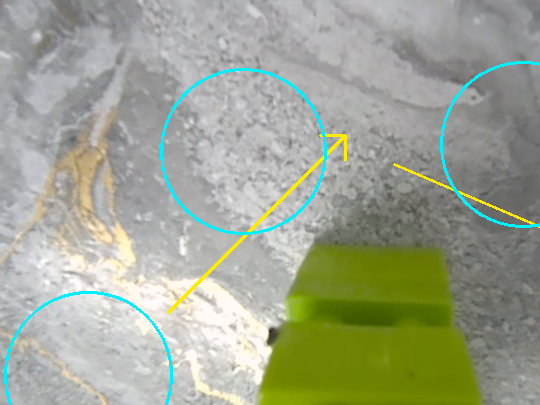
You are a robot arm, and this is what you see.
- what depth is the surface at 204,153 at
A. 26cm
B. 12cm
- B. 12cm
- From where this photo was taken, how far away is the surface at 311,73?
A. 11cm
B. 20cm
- A. 11cm
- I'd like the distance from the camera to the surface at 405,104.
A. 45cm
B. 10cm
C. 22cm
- B. 10cm
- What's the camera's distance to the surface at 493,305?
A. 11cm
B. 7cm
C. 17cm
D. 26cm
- A. 11cm
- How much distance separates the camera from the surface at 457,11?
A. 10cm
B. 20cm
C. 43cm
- A. 10cm
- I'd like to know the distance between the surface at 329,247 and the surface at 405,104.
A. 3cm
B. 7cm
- A. 3cm
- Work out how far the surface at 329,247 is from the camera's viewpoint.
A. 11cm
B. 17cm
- A. 11cm
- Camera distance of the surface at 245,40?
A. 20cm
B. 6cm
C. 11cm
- C. 11cm
